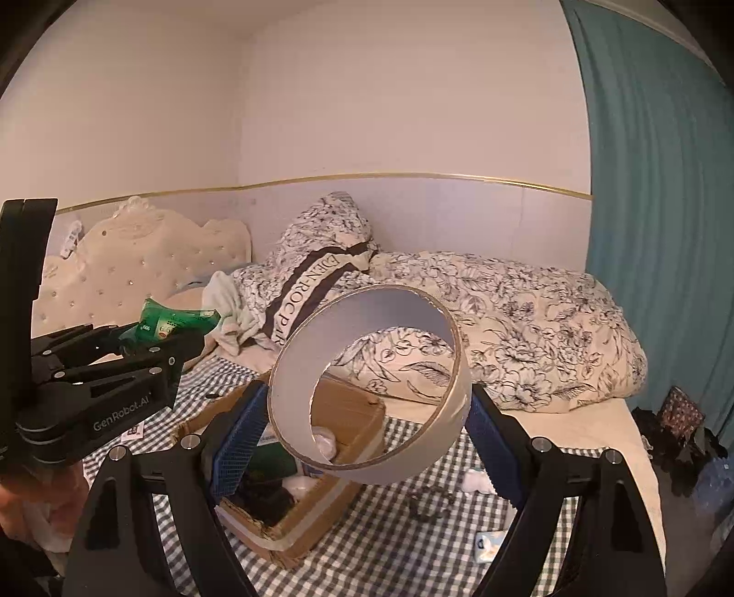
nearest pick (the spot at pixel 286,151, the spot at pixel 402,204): The spot at pixel 402,204.
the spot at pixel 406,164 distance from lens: 123.0 centimeters.
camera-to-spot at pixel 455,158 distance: 112.1 centimeters.
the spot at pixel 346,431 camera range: 49.1 centimeters.
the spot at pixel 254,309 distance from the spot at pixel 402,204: 87.9 centimeters.
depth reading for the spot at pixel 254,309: 77.7 centimeters.
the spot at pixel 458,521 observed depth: 33.8 centimeters.
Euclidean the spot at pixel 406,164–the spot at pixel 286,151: 78.5 centimeters.
